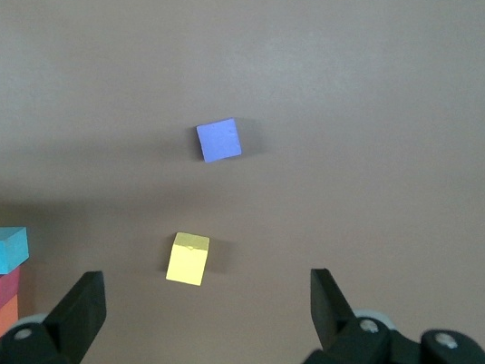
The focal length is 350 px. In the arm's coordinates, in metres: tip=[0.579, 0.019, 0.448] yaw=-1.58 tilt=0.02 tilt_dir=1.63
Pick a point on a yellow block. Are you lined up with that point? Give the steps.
Yellow block: at (188, 260)
Going straight down, the gripper lands at: (226, 156)
Gap right in the image ≈ -0.067 m
Gap up in the image ≈ -0.171 m
Image right, in the arm's axes = (cos(yaw), sin(yaw)) = (cos(-1.58), sin(-1.58)) = (-0.009, -1.000)
Image up, in the arm's axes = (-sin(yaw), cos(yaw)) = (1.000, -0.009)
Move = gap right × image right + gap up × image up = -0.067 × (-0.009, -1.000) + (-0.171) × (1.000, -0.009) = (-0.170, 0.069) m
Goal = tip + move = (0.579, 0.019) + (-0.170, 0.069) = (0.409, 0.088) m
Length of the move = √((-0.170)² + 0.069²) = 0.183 m
Lined up (within 0.02 m)? 0.183 ≥ 0.02, so no
